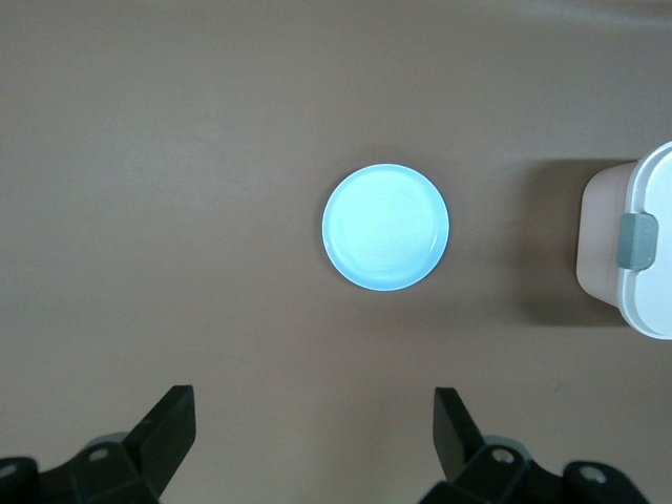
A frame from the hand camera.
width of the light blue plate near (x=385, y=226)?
~18.5cm
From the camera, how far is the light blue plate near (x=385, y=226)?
~60.8cm
